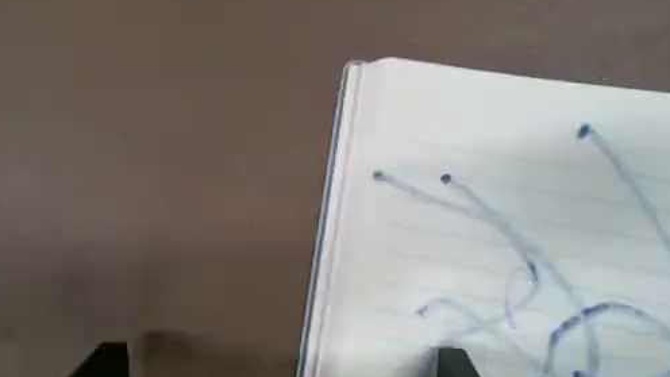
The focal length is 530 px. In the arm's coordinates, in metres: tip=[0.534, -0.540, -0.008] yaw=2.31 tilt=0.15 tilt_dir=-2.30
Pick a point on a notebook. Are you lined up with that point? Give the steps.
Notebook: pixel (540, 226)
Spot straight below the gripper: (285, 353)
Error right in the image ≈ 0.072 m
Error up in the image ≈ 0.039 m
Image right, in the arm's axes = (cos(yaw), sin(yaw)) = (cos(2.31), sin(2.31)) = (-0.674, 0.739)
Image up, in the arm's axes = (-sin(yaw), cos(yaw)) = (-0.739, -0.674)
Move = error right * image right + error up * image up = 0.072 * (-0.674, 0.739) + 0.039 * (-0.739, -0.674) = (-0.077, 0.027) m
Target = tip + move = (0.534, -0.540) + (-0.077, 0.027) = (0.457, -0.513) m
Distance to move = sqrt((-0.077)^2 + 0.027^2) = 0.082 m
Lined up (within 0.02 m)? 0.082 >= 0.02, so no
